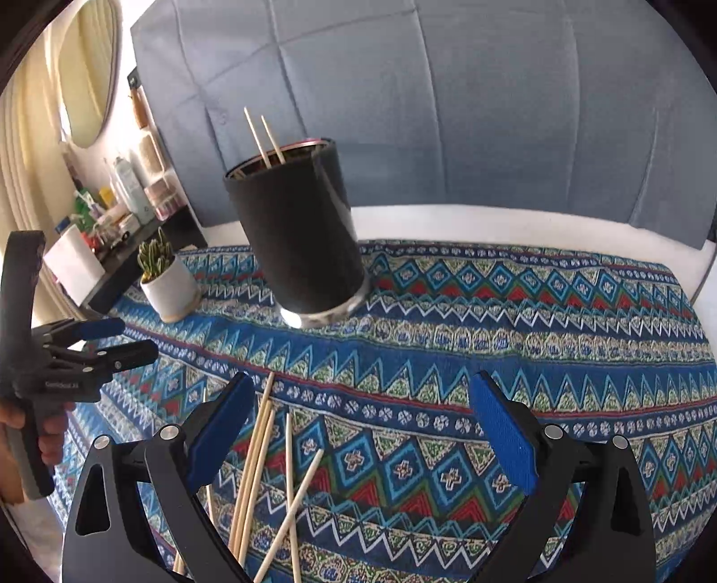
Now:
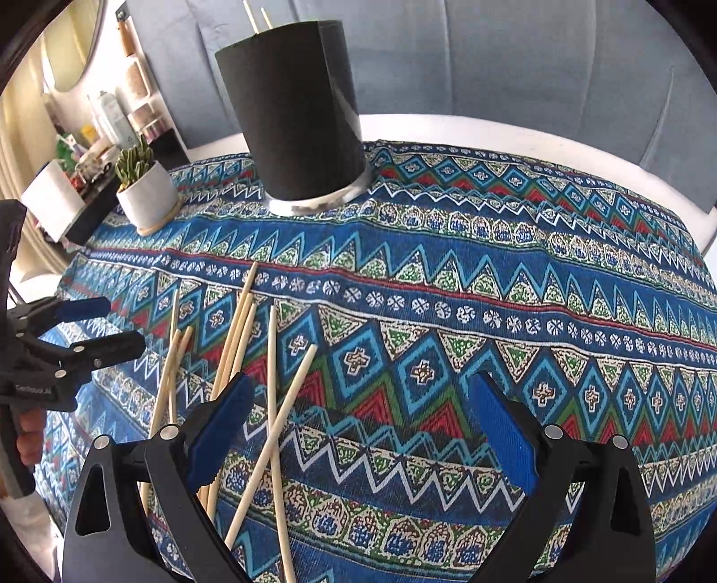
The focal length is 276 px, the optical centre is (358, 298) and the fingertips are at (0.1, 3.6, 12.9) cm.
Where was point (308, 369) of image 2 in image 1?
[317, 465]
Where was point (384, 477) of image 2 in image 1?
[372, 542]
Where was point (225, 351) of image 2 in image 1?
[251, 446]
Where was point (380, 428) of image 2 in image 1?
[370, 508]
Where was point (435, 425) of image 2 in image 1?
[411, 507]
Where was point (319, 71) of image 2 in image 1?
[315, 199]
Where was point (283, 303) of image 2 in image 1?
[297, 411]
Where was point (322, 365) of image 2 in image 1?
[328, 462]
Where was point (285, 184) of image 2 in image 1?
[294, 297]
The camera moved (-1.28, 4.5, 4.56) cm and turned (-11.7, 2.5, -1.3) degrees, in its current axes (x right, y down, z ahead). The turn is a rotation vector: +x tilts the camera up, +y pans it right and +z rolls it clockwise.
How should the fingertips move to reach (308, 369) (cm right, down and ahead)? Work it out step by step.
Same point in image 1: (317, 465)
Lens distortion: too large to triangulate
Depth by eye ≈ 14.4 cm
Right of the camera ≈ -2.7 cm
Down from the camera ≈ 3.9 cm
From the fingertips = (right, down, depth) − fingertips = (-2.7, 3.9, 14.4) − (0.1, 3.6, 12.9) = (-2.8, 0.3, 1.5) cm
Between the fingers? maybe
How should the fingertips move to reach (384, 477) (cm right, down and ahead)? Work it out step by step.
Same point in image 1: (372, 542)
Lens distortion: noticeable, but triangulation still works here
With the camera's turn undone = (372, 542) rotated by (11.7, -2.5, 1.3) degrees = (355, 456)
Parallax in x = 355 − 384 = -29 px
Pixels from centre = 355 − 358 = -3 px
Depth = (focal length × move right − pixels from centre × move ahead) / parallax = (276 × (-1.28) − (-3) × 4.56) / (-29) = (-353.28 − (-13.68)) / (-29) = -339.6 / (-29) = 11.7 cm
Right of the camera ≈ 1.3 cm
Down from the camera ≈ 9.0 cm
From the fingertips = (right, down, depth) − fingertips = (1.3, 9.0, 11.7) − (0.1, 3.6, 12.9) = (1.2, 5.4, -1.2) cm
Between the fingers? no
